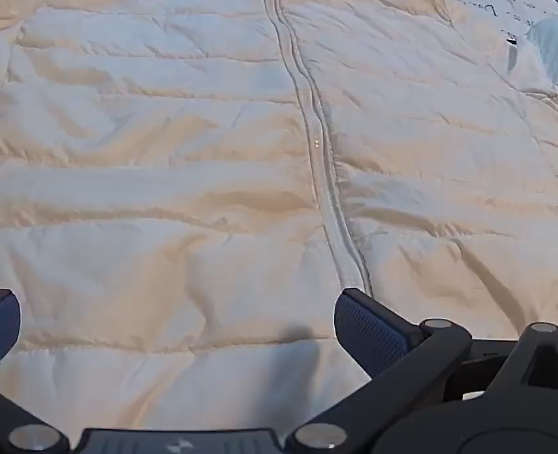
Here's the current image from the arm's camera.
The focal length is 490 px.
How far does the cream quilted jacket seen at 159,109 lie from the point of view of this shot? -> Somewhere near 24.3 cm.
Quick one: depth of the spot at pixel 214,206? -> It's about 22.1 cm away.
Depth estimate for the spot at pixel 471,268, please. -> That's 23.7 cm.
